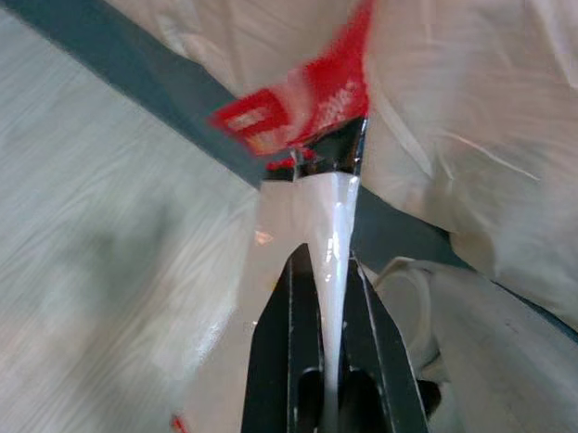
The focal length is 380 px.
Q1. Tell which is farther away: the spot at pixel (391, 170) or the spot at pixel (211, 60).
[1] the spot at pixel (211, 60)
[2] the spot at pixel (391, 170)
A1. 1

Q2. From where this photo was taken, how far away is the red-printed wrapper at (301, 97)?
[1] 44 centimeters
[2] 23 centimeters
[3] 12 centimeters
[4] 6 centimeters
A2. 3

Q3. Estimate depth: the spot at pixel (450, 70).
[1] 27 centimeters
[2] 13 centimeters
A3. 1

Q4. closest to cam between the spot at pixel (410, 388) and the spot at pixel (462, 148)?
[1] the spot at pixel (410, 388)
[2] the spot at pixel (462, 148)
A4. 1

Q5. Estimate the camera's range to the spot at pixel (450, 17).
[1] 6 centimeters
[2] 25 centimeters
[3] 3 centimeters
[4] 12 centimeters
A5. 2

Q6. How long would a straight line from the spot at pixel (462, 148) to the red-printed wrapper at (301, 97) be?
[1] 11 centimeters
[2] 23 centimeters
A6. 2

Q7. distance camera the spot at pixel (256, 61)
[1] 18 centimeters
[2] 38 centimeters
[3] 9 centimeters
A7. 2

